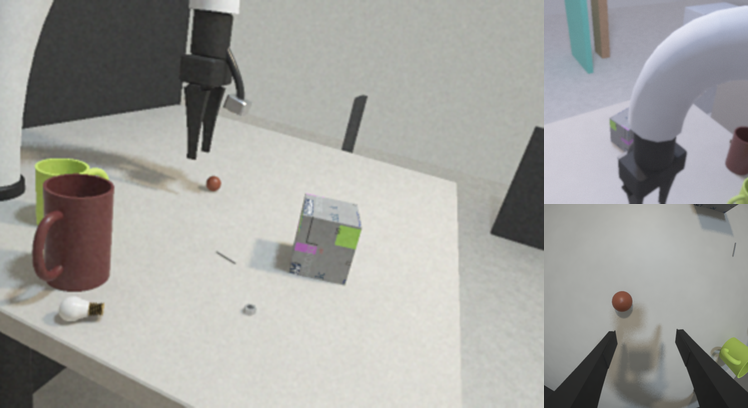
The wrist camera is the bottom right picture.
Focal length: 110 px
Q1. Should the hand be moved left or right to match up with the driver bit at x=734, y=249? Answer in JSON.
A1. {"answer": "right"}

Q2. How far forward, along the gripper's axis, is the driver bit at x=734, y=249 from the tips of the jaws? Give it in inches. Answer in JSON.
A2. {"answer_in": 3}

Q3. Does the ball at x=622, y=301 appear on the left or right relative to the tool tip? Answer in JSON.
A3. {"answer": "left"}

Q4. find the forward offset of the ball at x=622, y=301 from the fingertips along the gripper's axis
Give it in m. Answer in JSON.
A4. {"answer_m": 0.04}

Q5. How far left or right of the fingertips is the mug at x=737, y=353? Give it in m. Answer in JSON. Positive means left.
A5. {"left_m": -0.19}

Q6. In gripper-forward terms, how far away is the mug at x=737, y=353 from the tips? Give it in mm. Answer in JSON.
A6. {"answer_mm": 26}

